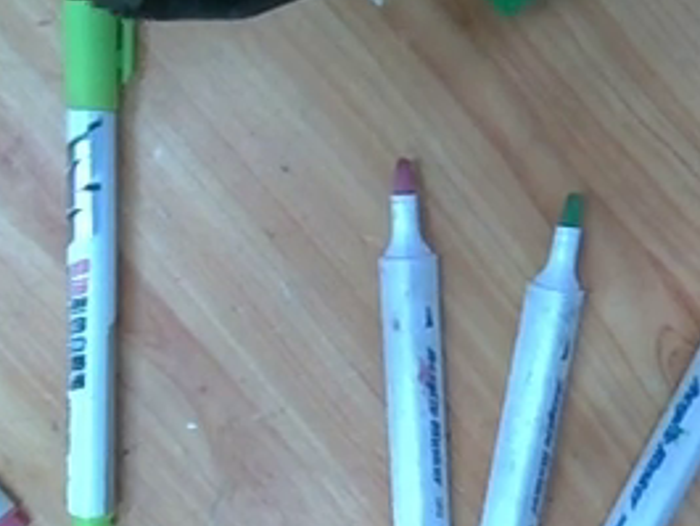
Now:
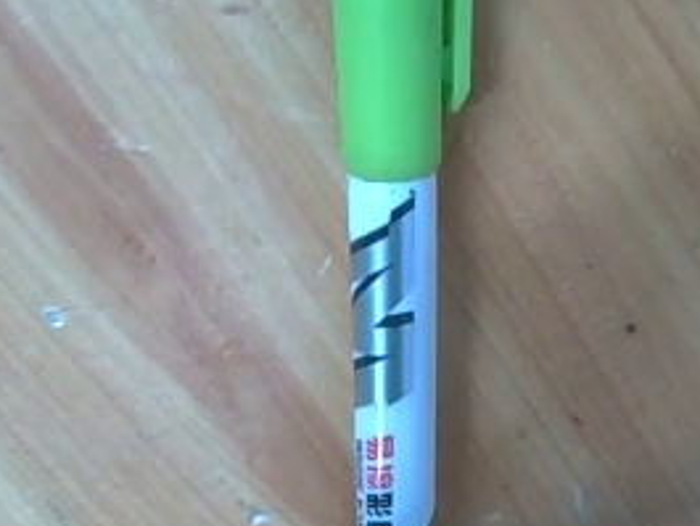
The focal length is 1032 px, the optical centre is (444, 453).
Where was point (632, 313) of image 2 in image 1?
[283, 158]
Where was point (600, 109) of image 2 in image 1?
[236, 44]
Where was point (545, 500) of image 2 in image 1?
[266, 294]
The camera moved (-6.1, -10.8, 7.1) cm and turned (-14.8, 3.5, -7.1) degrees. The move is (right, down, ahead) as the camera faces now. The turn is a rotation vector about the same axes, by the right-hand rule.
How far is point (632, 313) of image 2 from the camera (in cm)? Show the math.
Same point in image 1: (283, 158)
Lens distortion: small
Without the rotation = (283, 158) rotated by (14.8, -3.5, 7.1) degrees = (255, -191)
Disparity in y = -191 - 313 = -504 px
Pixels from centre = -191 - 453 = -644 px
Depth = (focal length * move down - pixels from centre * move ahead) / disparity = (1032 * (-10.8) - (-644) * 7.1) / (-504) = (-11145.6 - (-4572.4)) / (-504) = -6573.2 / (-504) = 13.0 cm
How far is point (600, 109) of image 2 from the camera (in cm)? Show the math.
Same point in image 1: (236, 44)
Lens distortion: small
Without the rotation = (236, 44) rotated by (14.8, -3.5, 7.1) degrees = (210, -350)
Disparity in y = -350 - 109 = -459 px
Pixels from centre = -350 - 453 = -803 px
Depth = (focal length * move down - pixels from centre * move ahead) / disparity = (1032 * (-10.8) - (-803) * 7.1) / (-459) = (-11145.6 - (-5701.3)) / (-459) = -5444.3 / (-459) = 11.9 cm
